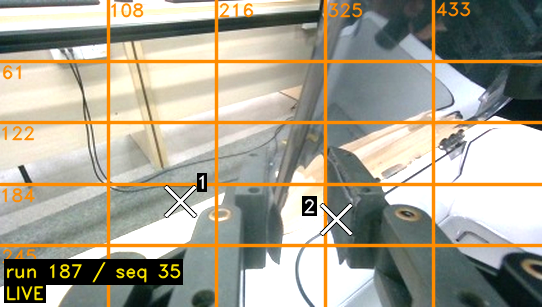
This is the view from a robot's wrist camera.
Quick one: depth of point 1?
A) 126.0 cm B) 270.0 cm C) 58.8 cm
A
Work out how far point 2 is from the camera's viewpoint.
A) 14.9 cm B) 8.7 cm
B
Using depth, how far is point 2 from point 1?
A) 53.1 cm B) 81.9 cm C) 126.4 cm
C
